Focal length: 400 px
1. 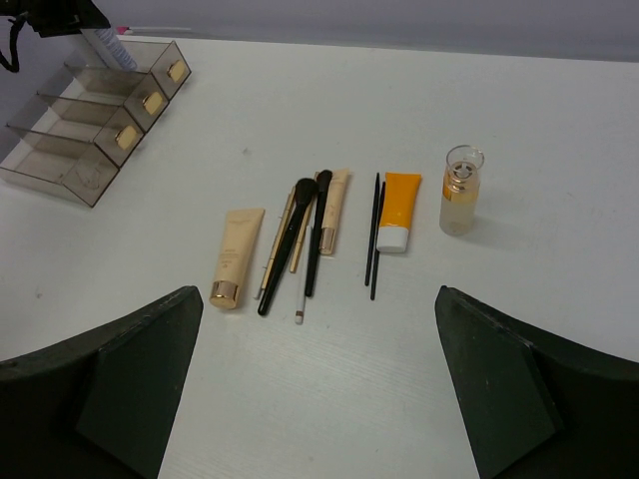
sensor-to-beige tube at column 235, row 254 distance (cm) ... 47.4
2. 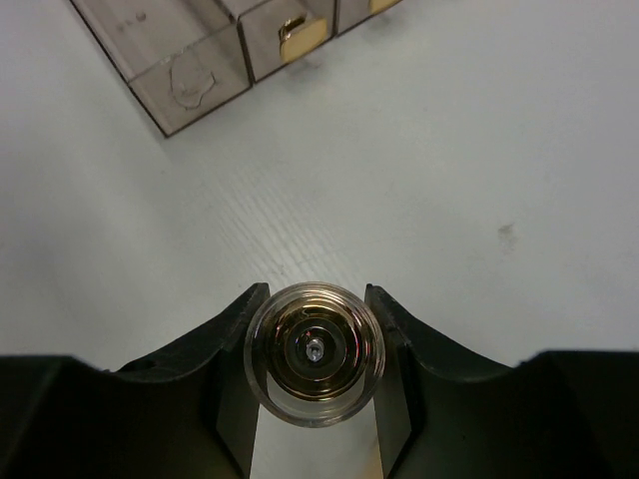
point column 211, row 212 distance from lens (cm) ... 27.5
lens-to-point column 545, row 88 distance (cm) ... 30.7
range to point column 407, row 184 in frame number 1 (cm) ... 49.3
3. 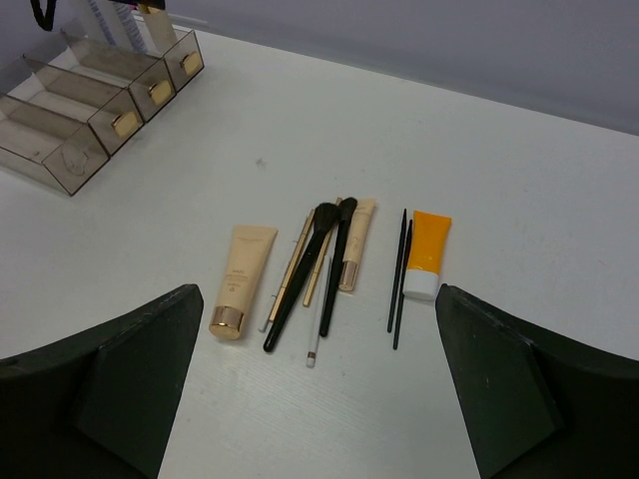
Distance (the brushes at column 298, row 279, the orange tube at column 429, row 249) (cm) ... 15.0
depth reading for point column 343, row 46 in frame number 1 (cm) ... 67.4
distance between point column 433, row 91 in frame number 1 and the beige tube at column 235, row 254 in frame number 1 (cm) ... 37.3
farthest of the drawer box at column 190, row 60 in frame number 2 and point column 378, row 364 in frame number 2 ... drawer box at column 190, row 60 in frame number 2
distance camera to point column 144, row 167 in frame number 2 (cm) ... 28.4
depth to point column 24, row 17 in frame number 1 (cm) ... 54.3
